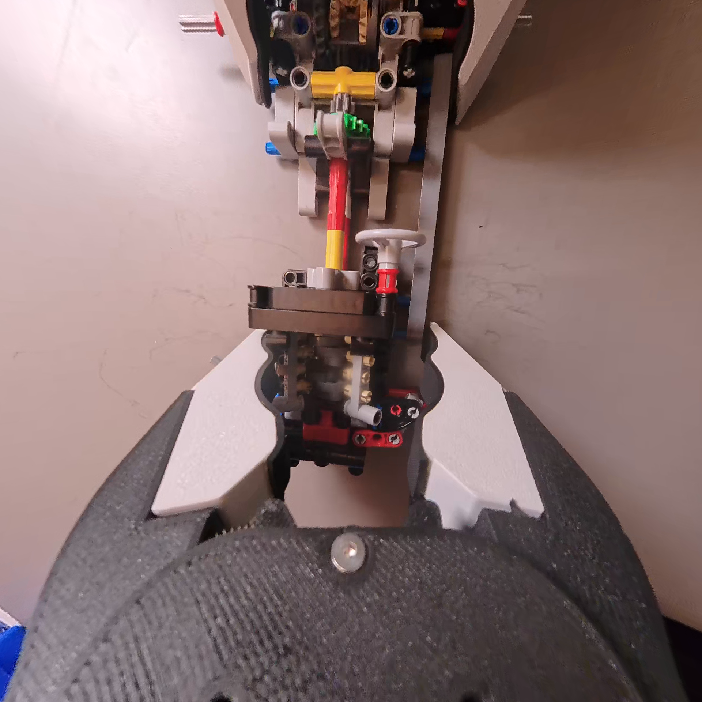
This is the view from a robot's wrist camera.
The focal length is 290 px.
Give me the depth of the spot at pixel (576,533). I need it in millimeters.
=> 57 mm.
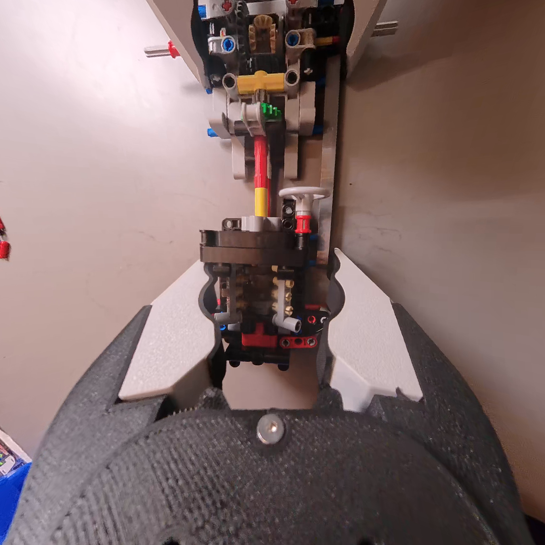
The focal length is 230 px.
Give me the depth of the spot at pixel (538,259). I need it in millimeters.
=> 135 mm.
